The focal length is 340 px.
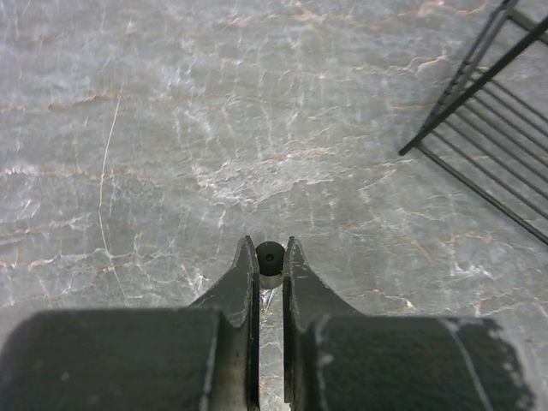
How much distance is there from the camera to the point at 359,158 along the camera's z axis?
0.256 metres

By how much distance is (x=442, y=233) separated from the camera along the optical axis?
0.814 feet

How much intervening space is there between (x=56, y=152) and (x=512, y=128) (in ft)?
1.170

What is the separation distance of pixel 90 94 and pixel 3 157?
0.226 ft

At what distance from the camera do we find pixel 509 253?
0.824 ft

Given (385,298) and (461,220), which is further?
(461,220)

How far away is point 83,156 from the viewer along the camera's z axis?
224 mm

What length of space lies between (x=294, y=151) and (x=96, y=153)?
137mm

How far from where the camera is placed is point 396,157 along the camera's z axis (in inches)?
10.29

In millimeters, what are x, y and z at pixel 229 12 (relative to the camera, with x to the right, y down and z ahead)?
(-41, -163, 279)

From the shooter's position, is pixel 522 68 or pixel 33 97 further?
pixel 522 68

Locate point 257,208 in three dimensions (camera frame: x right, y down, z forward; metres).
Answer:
(-0.015, 0.001, 0.232)

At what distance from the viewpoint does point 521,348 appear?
0.032m

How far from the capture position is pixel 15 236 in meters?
0.203

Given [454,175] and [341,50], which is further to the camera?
[341,50]

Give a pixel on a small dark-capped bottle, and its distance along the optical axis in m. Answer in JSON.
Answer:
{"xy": [270, 258], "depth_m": 0.148}

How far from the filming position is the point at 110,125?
0.234 meters

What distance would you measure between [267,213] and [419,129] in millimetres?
141
